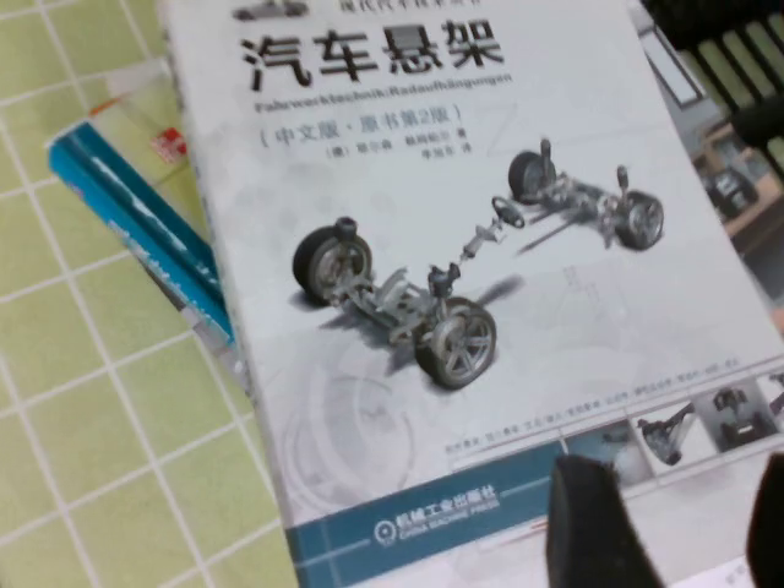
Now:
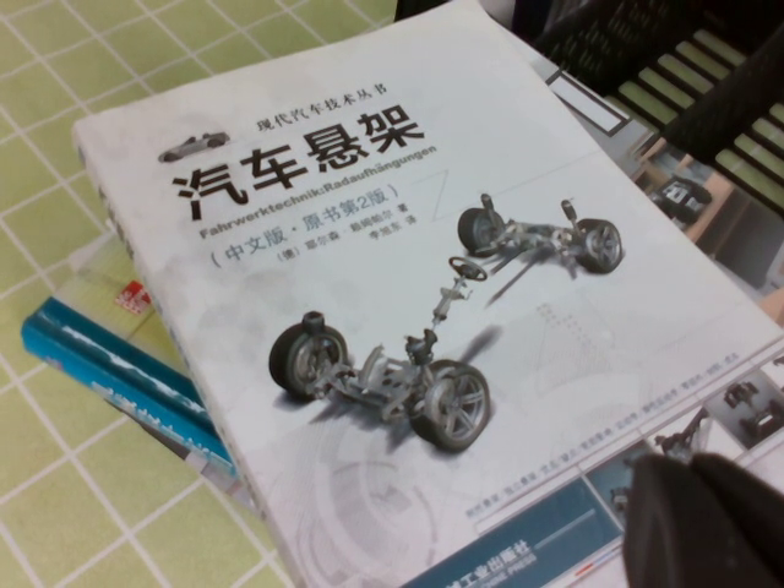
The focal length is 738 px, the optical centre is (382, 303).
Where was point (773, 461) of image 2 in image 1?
[741, 469]
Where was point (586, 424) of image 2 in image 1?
[577, 393]
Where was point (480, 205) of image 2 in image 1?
[538, 150]
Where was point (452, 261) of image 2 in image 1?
[495, 201]
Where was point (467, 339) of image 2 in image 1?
[488, 283]
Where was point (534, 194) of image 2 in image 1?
[592, 148]
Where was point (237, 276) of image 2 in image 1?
[282, 161]
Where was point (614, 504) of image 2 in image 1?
hidden
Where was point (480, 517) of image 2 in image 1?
[458, 455]
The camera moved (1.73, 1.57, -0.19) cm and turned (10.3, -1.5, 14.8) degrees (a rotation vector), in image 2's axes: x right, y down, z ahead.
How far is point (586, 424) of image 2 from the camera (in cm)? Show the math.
In image 1: (577, 393)
Lens distortion: small
Without the rotation = (577, 393) rotated by (-10.3, 1.5, -14.8) degrees = (639, 473)
Shift in x = 639 - 586 = 53 px
Pixels from centre = 639 - 382 = 257 px
Depth = (focal length * move right - pixels from centre * move ahead) / shift = (738 * 1.73 - 257 * (-0.19)) / 53 = (1276.74 - (-48.83)) / 53 = 1325.57 / 53 = 25.0 cm
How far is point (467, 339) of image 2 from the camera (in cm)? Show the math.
In image 1: (488, 283)
Lens distortion: small
Without the rotation = (488, 283) rotated by (-10.3, 1.5, -14.8) degrees = (517, 386)
Shift in x = 517 - 467 = 50 px
Pixels from centre = 517 - 382 = 135 px
Depth = (focal length * move right - pixels from centre * move ahead) / shift = (738 * 1.73 - 135 * (-0.19)) / 50 = (1276.74 - (-25.65)) / 50 = 1302.39 / 50 = 26.0 cm
